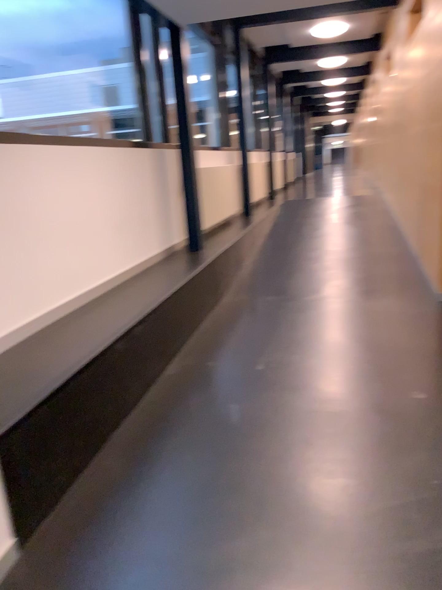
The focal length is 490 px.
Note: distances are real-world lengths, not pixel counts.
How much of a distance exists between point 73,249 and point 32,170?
0.68 metres

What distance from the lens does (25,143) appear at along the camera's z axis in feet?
9.35

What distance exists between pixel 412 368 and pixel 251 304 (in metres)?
1.83

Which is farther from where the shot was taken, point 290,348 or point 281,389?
point 290,348

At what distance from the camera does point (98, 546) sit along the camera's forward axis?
183 cm

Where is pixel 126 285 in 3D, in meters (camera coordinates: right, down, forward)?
(-0.73, -0.02, 3.85)

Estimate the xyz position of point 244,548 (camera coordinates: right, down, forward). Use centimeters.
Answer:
(9, 94, 177)

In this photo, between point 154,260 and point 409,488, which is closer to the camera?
point 409,488

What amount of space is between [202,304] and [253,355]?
129cm

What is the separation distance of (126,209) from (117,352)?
1790 millimetres

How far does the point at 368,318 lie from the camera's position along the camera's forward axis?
4.10 m

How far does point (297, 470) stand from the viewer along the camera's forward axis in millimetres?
2199

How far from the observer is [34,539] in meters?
1.89

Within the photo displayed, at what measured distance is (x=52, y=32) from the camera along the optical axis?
4355 mm

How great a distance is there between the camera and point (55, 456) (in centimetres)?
219

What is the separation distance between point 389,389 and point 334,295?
6.33 feet

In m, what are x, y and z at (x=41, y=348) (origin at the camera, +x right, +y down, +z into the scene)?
(-0.92, 0.31, 2.52)

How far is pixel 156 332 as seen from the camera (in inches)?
139

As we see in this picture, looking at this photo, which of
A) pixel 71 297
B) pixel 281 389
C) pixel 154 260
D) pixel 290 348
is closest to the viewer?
pixel 281 389

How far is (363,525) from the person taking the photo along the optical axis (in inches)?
72.4

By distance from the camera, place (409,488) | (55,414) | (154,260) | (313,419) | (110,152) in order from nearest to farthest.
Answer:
1. (409,488)
2. (55,414)
3. (313,419)
4. (110,152)
5. (154,260)

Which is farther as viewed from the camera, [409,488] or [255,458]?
[255,458]

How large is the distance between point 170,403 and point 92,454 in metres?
0.58
